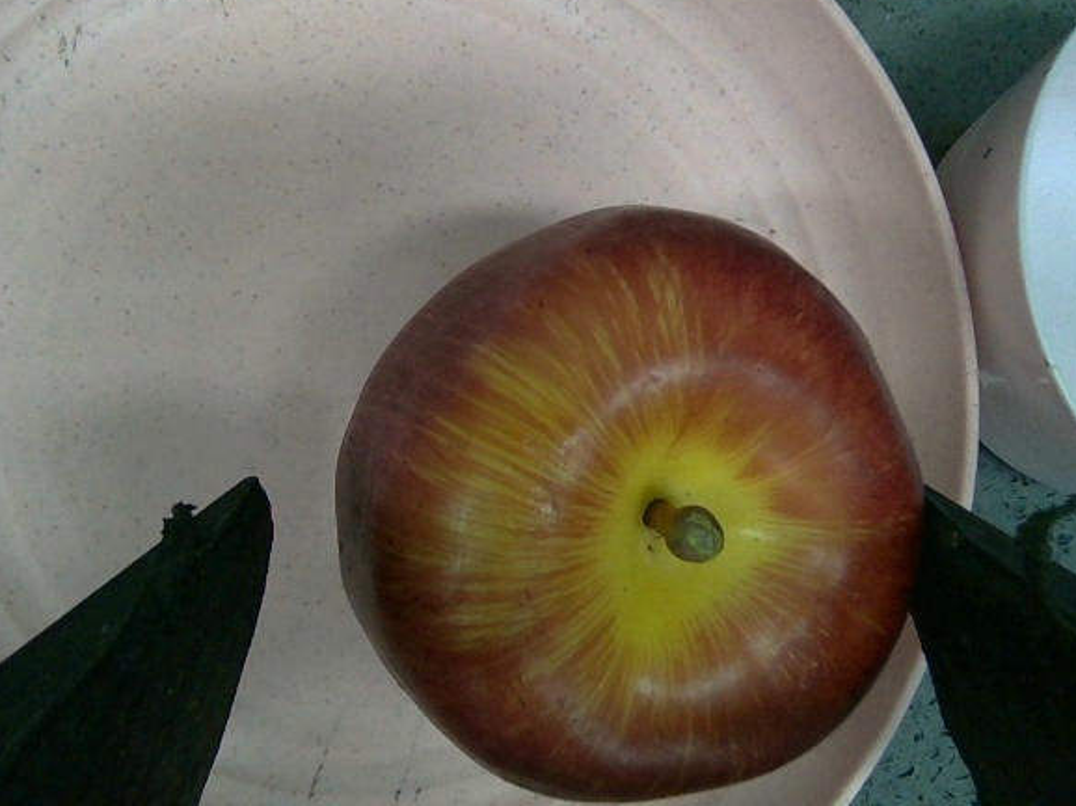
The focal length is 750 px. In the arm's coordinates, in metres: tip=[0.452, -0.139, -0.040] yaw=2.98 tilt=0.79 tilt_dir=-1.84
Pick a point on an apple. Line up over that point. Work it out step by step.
Apple: at (630, 484)
Going straight down, the gripper lands at: (578, 505)
Gap right in the image ~ 0.001 m
Gap up in the image ~ 0.001 m
Image right, in the arm's axes = (cos(yaw), sin(yaw)) = (cos(2.98), sin(2.98)) = (-0.987, 0.161)
Image up, in the arm's axes = (-sin(yaw), cos(yaw)) = (-0.161, -0.987)
Move = gap right * image right + gap up * image up = 0.001 * (-0.987, 0.161) + 0.001 * (-0.161, -0.987) = (-0.001, -0.001) m
New position = tip + move = (0.452, -0.139) + (-0.001, -0.001) = (0.451, -0.140) m
Distance to move = sqrt((-0.001)**2 + (-0.001)**2) = 0.001 m
Already lined up (within 0.02 m)? 0.001 < 0.02, so yes
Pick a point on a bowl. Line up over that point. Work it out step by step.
Bowl: at (1019, 177)
Going straight down, the gripper lands at: (578, 505)
Gap right in the image ~ 0.081 m
Gap up in the image ~ 0.061 m
Image right, in the arm's axes = (cos(yaw), sin(yaw)) = (cos(2.98), sin(2.98)) = (-0.987, 0.161)
Image up, in the arm's axes = (-sin(yaw), cos(yaw)) = (-0.161, -0.987)
Move = gap right * image right + gap up * image up = 0.081 * (-0.987, 0.161) + 0.061 * (-0.161, -0.987) = (-0.090, -0.047) m
New position = tip + move = (0.452, -0.139) + (-0.090, -0.047) = (0.362, -0.186) m
Distance to move = sqrt((-0.090)**2 + (-0.047)**2) = 0.102 m
Already lined up (within 0.02 m)? 0.102 >= 0.02, so no
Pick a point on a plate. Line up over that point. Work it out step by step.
Plate: at (213, 140)
Going straight down, the gripper lands at: (578, 505)
Gap right in the image ~ -0.066 m
Gap up in the image ~ 0.074 m
Image right, in the arm's axes = (cos(yaw), sin(yaw)) = (cos(2.98), sin(2.98)) = (-0.987, 0.161)
Image up, in the arm's axes = (-sin(yaw), cos(yaw)) = (-0.161, -0.987)
Move = gap right * image right + gap up * image up = -0.066 * (-0.987, 0.161) + 0.074 * (-0.161, -0.987) = (0.053, -0.084) m
New position = tip + move = (0.452, -0.139) + (0.053, -0.084) = (0.505, -0.223) m
Distance to move = sqrt(0.053**2 + (-0.084)**2) = 0.099 m
Already lined up (within 0.02 m)? 0.099 >= 0.02, so no
